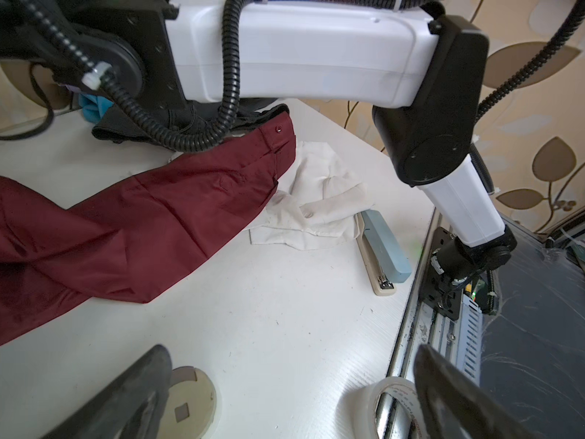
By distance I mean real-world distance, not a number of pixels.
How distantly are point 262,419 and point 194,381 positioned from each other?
0.13 meters

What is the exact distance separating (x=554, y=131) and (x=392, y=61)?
0.62 meters

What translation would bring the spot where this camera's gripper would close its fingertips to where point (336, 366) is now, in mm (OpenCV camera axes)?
(59, 134, 235)

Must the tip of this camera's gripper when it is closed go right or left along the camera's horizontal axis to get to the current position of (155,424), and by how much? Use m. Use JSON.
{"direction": "left", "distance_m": 0.047}

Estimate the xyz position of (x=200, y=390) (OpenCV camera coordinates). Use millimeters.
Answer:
(-71, 123, 190)

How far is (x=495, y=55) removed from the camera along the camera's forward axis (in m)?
0.50

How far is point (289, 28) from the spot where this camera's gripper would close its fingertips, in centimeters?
16.8

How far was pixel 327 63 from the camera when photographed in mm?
162

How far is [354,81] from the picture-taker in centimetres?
17.0

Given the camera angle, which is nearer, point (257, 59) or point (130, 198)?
point (257, 59)

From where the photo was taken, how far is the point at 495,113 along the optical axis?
55.5cm

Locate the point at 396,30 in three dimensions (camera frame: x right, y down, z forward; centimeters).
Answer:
(6.5, -11.0, 15.2)

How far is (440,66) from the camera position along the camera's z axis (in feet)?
0.51

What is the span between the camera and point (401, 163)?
0.21m

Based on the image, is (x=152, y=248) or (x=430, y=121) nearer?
(x=430, y=121)

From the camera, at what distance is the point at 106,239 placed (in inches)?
12.33

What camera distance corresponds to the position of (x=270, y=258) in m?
0.40

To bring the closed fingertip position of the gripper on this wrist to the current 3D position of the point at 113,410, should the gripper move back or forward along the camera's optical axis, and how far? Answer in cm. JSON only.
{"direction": "back", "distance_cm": 2.9}

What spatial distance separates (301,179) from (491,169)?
509mm

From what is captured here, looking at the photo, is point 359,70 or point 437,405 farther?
point 359,70

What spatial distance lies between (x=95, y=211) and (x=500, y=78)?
0.79m

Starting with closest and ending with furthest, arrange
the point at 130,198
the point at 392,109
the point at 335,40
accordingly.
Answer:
1. the point at 335,40
2. the point at 392,109
3. the point at 130,198

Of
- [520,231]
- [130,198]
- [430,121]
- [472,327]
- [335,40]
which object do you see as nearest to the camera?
[335,40]

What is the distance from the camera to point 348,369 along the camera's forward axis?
1.086 feet

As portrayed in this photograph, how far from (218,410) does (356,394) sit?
17.0cm

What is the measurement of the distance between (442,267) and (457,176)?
0.819ft

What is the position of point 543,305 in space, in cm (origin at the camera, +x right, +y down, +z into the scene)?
(50.3, 16.1, 48.7)
